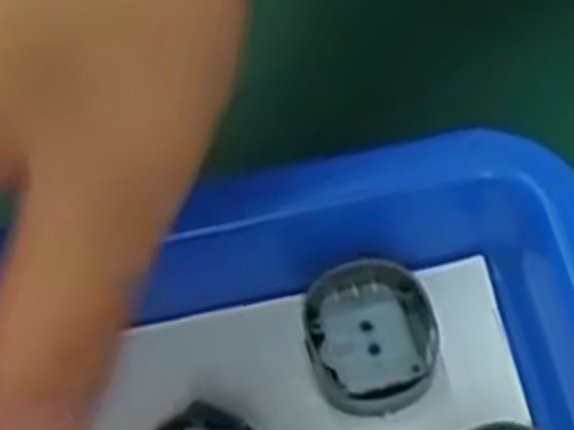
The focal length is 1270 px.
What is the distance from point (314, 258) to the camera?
0.255 m

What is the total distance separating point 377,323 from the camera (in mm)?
249

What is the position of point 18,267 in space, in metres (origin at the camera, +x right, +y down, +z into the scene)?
(-0.040, 0.008, 0.193)

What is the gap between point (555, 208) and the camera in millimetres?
245

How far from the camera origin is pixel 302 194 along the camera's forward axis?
24.7cm

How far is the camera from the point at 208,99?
0.200 meters

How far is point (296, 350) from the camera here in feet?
0.829

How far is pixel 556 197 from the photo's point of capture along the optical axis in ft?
0.804

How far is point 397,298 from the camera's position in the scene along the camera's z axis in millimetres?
251

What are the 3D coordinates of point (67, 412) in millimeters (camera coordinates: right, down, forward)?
(-35, 32, 205)

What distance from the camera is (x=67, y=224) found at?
19.3cm
